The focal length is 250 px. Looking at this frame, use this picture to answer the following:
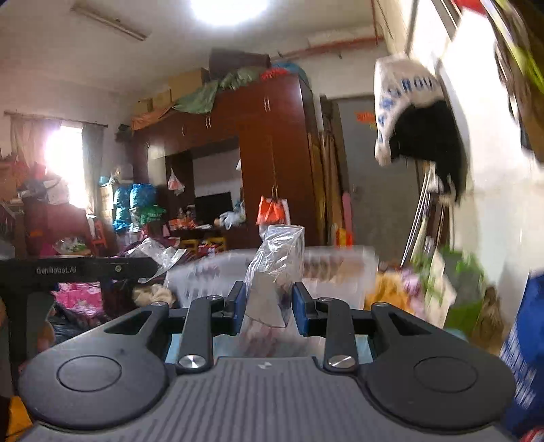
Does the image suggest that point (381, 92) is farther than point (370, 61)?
No

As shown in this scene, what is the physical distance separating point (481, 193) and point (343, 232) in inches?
70.41

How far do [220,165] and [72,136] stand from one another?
7.820 ft

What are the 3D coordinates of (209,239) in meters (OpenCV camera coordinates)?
(-0.747, 0.213, 2.974)

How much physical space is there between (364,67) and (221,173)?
235.3 centimetres

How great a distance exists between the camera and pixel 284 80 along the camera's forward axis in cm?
246.9

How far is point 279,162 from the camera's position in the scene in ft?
8.50

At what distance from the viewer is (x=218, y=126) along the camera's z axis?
9.288 ft

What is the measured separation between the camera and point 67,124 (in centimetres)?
263.5

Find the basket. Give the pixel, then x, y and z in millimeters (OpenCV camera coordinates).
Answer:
(340, 268), at (112, 77, 402)

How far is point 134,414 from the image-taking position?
0.03 m

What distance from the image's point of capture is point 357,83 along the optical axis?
2.63m

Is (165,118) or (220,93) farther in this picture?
(165,118)

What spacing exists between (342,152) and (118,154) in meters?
3.39

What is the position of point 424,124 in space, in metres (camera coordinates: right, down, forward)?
(0.768, -0.489, 1.053)

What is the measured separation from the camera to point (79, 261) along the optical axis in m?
0.14

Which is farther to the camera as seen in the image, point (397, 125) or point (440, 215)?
point (440, 215)

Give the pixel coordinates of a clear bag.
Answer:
(277, 272)

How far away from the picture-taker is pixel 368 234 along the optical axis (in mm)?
2600
